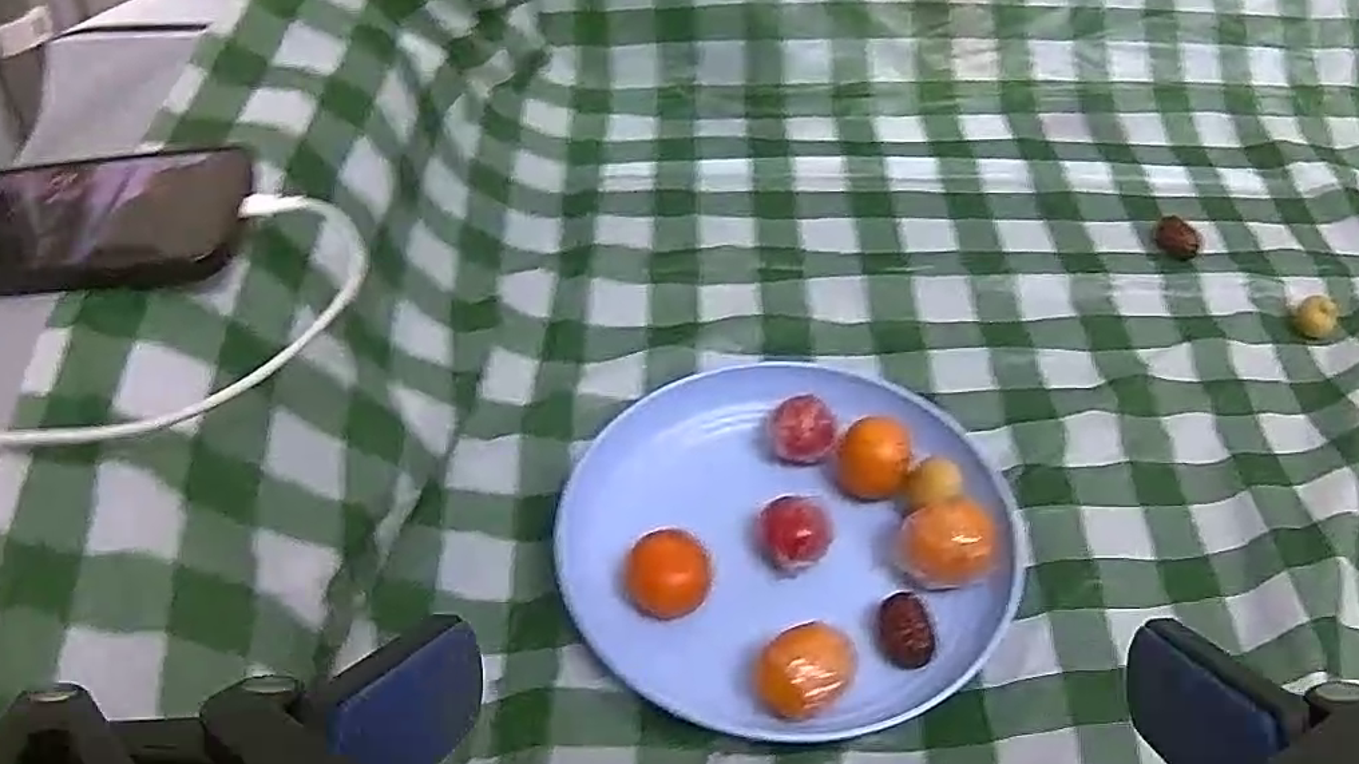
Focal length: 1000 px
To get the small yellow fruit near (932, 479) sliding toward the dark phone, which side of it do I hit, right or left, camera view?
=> right
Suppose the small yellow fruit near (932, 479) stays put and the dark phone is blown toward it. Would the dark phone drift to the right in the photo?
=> yes
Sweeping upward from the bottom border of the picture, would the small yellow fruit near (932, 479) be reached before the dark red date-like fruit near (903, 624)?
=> no
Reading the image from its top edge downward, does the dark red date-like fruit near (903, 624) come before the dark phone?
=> no
